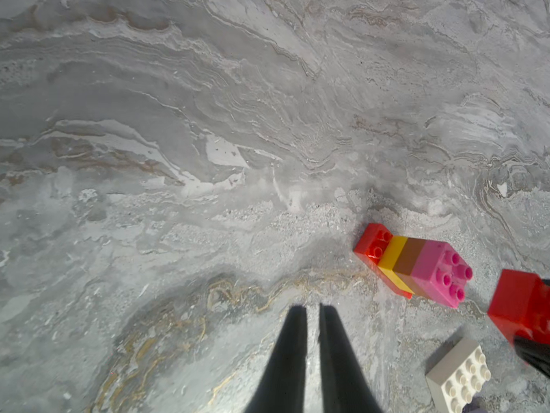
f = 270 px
### Ignoring left-right and up-down, how far ahead of the fingers along the tool axis is the yellow brick near (397,242)? Answer in a sentence.
In the gripper's forward direction, the gap from the tips to the yellow brick near (397,242) measures 12.1 centimetres.

### From the fingertips, how far forward (along the gripper axis) is the pink brick near (441,274)? Answer in a sentence.
Along the gripper's pointing direction, the pink brick near (441,274) lies ahead of the fingertips by 7.9 centimetres.

### Which way should the end effector shift to line up with the yellow brick near (397,242), left or right? Answer in a sentence.
Horizontally, the yellow brick near (397,242) is offset from the gripper to the right.

